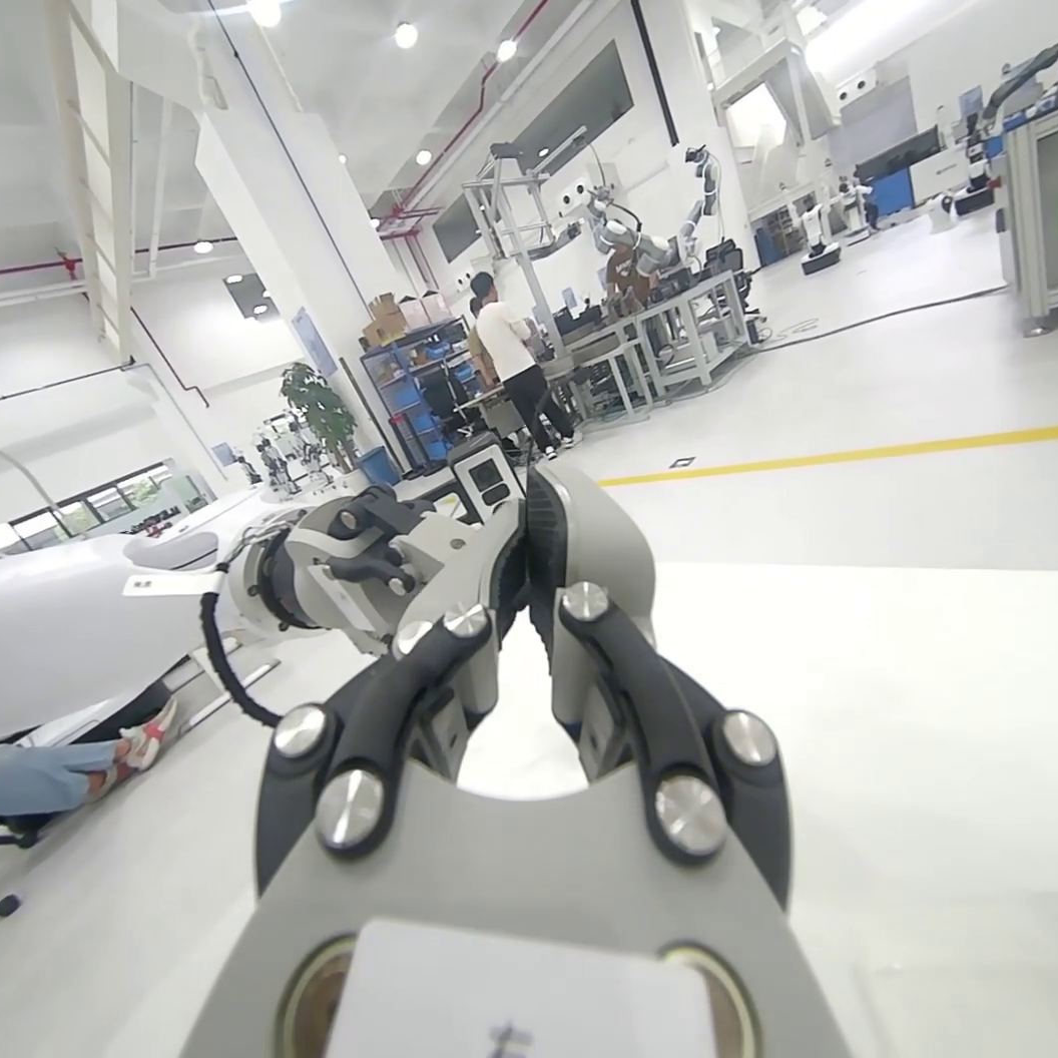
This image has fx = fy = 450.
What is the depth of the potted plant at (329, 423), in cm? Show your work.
True size ≈ 131.5 cm
Edges: (290, 367), (357, 461)
Size in pixels = √((357 − 290)² + (461 − 367)²) = 115 px
Depth = focal length × true size / size in pixels = 450 × 131.5 / 115 = 514.6 cm
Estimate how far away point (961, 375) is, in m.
2.10
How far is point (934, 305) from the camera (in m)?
3.14
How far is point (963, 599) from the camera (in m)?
0.34
